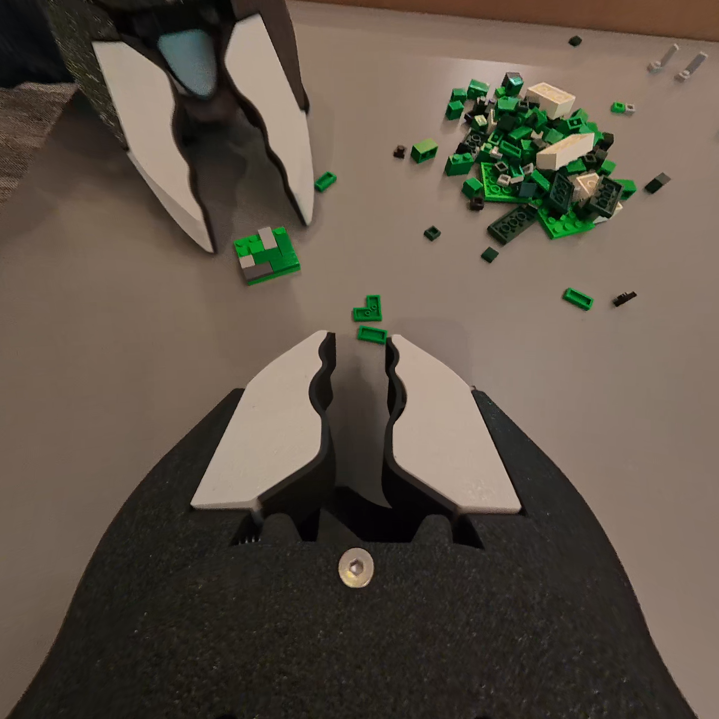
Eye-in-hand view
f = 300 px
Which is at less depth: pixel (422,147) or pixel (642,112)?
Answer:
Pixel (422,147).
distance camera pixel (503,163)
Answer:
About 20.6 centimetres.
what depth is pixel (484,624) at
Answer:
About 4.3 centimetres.
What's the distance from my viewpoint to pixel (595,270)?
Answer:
About 19.3 centimetres.
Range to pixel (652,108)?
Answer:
About 25.1 centimetres.
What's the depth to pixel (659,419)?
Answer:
About 16.2 centimetres.
